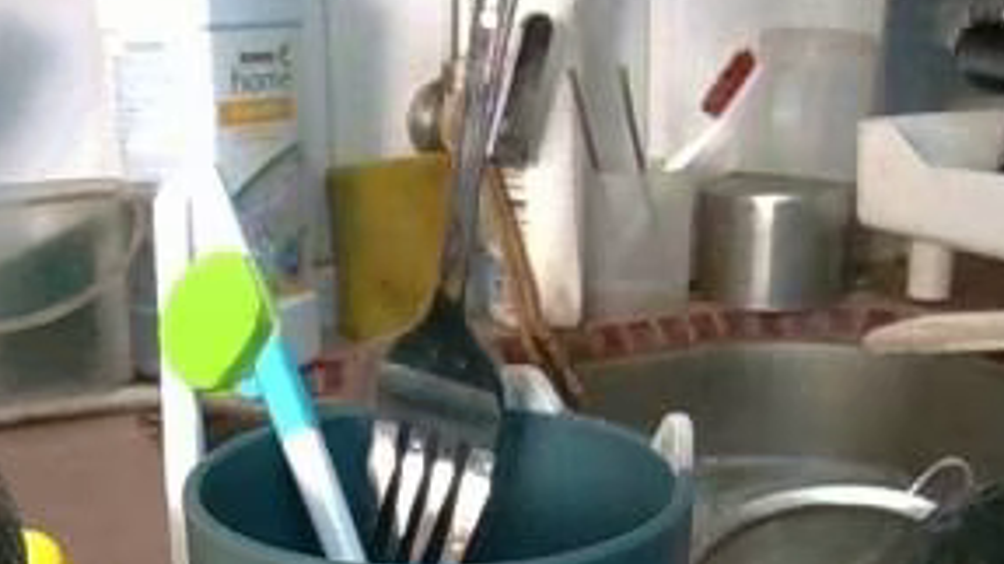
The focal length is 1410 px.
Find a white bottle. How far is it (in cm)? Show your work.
Location: (201, 19)
Edge pixels: (114, 123), (299, 109)
Apparent size = √((299 − 114)² + (123 − 109)²) = 186 px
True size ≈ 8.4 cm
Depth = focal length × true size / apparent size = 1410 × 8.4 / 186 = 63.7 cm
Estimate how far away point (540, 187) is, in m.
0.719
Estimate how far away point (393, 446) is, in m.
0.255
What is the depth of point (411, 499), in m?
0.253
